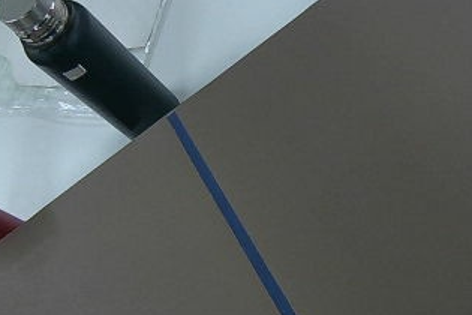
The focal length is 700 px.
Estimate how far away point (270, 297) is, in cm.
55.7
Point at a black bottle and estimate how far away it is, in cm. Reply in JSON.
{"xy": [65, 39], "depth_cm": 61.7}
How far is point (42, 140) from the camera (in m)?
0.843
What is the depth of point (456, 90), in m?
0.573
